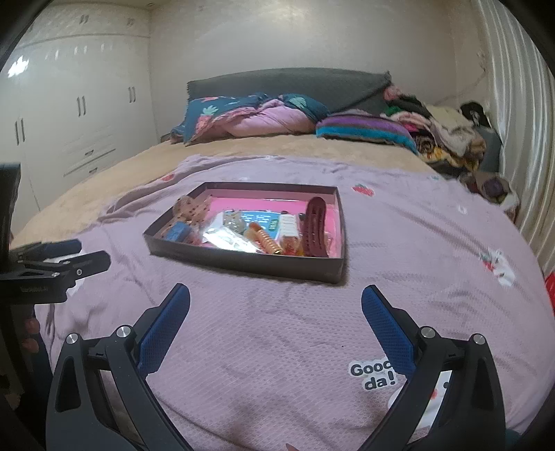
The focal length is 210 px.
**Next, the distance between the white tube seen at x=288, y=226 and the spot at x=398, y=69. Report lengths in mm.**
About 2337mm, straight-line.

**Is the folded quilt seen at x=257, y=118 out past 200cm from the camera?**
No

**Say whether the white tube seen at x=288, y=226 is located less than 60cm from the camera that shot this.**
Yes

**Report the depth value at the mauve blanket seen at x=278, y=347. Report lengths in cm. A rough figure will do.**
Depth: 19cm.

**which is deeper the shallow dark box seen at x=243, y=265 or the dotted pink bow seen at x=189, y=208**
The dotted pink bow is further away.

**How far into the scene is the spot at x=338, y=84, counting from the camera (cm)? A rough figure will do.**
I'd say 165cm.

